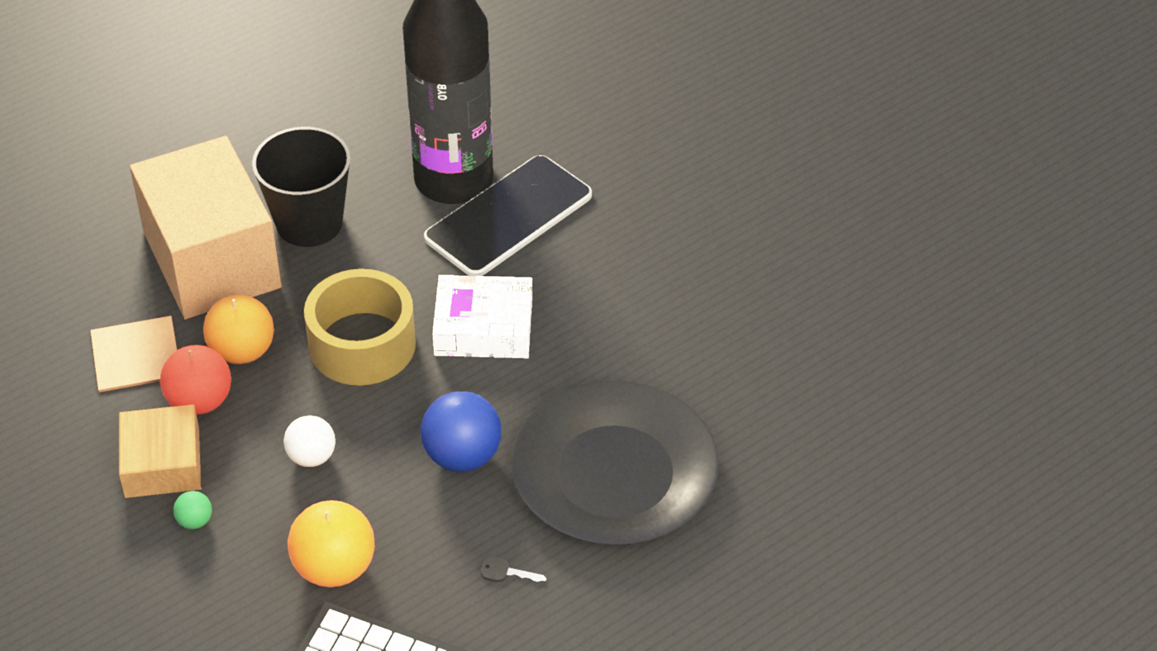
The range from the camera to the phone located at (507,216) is 6.5 ft.
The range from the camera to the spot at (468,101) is 6.3 ft.
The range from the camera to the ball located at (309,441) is 5.8 ft.
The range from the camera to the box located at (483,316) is 6.2 ft.
